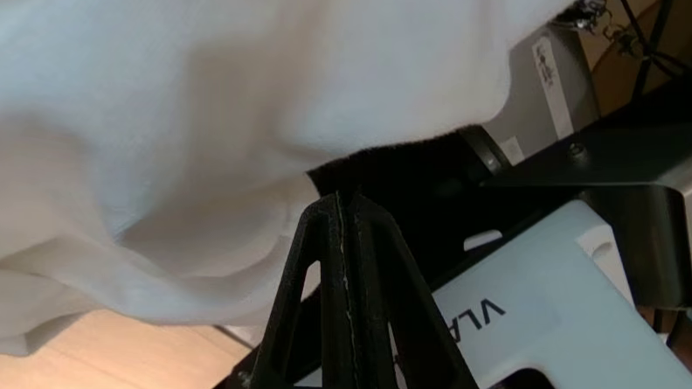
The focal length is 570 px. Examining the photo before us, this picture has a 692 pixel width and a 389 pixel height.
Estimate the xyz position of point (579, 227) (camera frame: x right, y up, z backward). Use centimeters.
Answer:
(11.4, -1.7, -29.1)

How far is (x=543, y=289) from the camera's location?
274 millimetres

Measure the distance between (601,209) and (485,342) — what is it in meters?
0.097

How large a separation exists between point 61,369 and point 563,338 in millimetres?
999

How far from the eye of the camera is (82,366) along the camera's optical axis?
1.015 metres

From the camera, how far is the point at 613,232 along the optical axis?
1.043 ft

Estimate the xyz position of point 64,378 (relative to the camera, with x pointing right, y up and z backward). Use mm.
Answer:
(-535, -347, -1012)

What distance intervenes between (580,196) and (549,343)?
0.084m

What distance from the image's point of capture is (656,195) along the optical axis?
290 mm

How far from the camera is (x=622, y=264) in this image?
0.339m

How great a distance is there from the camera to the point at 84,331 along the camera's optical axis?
0.964 metres

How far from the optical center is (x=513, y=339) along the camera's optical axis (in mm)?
268

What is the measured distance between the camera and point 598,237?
293 mm

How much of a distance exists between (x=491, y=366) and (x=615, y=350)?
0.052 meters

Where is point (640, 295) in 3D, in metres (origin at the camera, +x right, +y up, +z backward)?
(0.176, -0.061, -0.357)

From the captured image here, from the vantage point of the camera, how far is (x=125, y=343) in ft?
3.360

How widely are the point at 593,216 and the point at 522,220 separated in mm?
34
